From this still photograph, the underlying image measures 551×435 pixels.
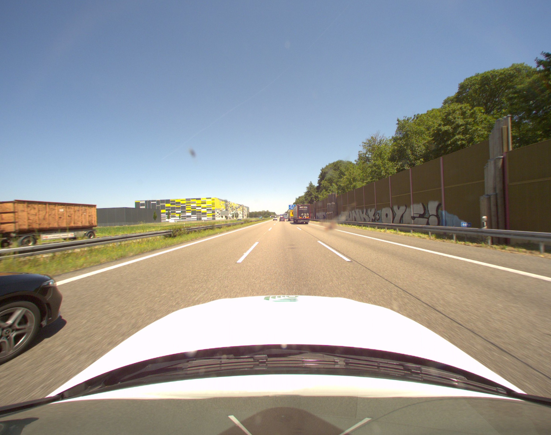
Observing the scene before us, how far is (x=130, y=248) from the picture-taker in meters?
10.5

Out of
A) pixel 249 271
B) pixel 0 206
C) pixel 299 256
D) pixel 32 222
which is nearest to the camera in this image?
pixel 249 271

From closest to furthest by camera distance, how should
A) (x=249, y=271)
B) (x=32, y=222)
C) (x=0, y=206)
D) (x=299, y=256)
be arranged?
(x=249, y=271) → (x=299, y=256) → (x=0, y=206) → (x=32, y=222)

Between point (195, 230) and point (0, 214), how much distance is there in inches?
515

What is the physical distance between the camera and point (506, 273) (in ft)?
17.3

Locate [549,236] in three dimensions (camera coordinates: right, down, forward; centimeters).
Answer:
(970, 68, 739)

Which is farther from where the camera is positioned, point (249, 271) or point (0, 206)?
point (0, 206)

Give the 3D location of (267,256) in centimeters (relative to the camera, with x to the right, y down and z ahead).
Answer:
(-29, 150, 839)

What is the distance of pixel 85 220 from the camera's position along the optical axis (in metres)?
22.3

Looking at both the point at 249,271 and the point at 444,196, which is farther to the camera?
the point at 444,196

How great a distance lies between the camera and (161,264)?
723 cm

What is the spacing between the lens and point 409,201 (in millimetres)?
20999

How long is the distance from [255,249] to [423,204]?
56.3 ft

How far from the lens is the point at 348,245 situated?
10704mm

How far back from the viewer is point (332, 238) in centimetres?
1470

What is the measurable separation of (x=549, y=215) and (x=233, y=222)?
33827 millimetres

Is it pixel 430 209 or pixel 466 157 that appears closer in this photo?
pixel 466 157

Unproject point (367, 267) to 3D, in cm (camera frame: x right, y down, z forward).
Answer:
(266, 143, 613)

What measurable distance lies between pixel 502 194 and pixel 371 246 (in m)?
7.76

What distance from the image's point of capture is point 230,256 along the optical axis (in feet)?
28.4

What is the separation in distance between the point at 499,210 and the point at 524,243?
73.4 inches

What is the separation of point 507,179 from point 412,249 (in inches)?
259

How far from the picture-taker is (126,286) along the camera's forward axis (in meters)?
5.00
